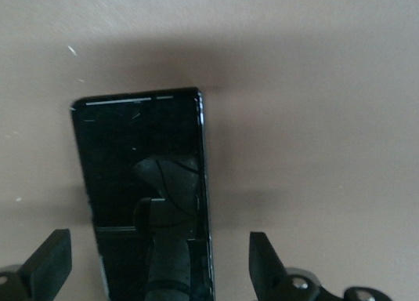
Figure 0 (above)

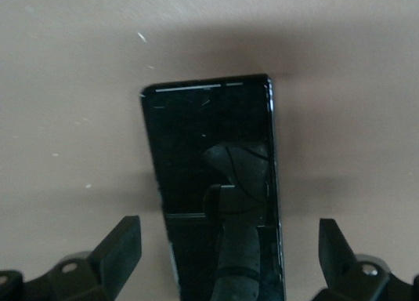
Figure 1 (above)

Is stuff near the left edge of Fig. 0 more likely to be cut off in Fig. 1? no
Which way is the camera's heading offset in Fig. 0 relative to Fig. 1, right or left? right
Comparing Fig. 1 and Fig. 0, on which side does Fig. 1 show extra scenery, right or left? left
